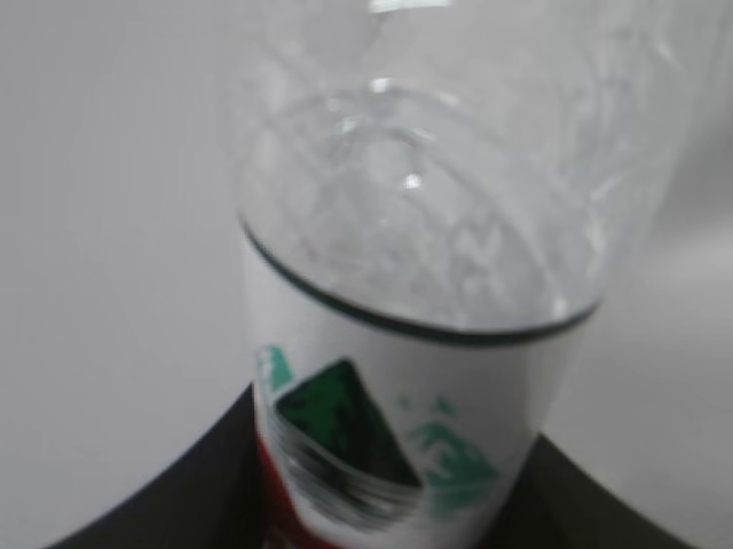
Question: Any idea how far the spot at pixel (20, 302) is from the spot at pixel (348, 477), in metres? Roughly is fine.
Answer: 0.27 metres.

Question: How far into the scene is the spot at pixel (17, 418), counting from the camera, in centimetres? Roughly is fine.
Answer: 27 centimetres.

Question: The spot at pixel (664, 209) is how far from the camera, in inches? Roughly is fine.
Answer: 9 inches.

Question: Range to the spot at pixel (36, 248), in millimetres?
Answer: 284 millimetres.

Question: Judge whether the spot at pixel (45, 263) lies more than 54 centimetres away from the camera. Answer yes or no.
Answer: No.

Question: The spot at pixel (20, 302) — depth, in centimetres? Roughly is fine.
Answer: 28 centimetres.

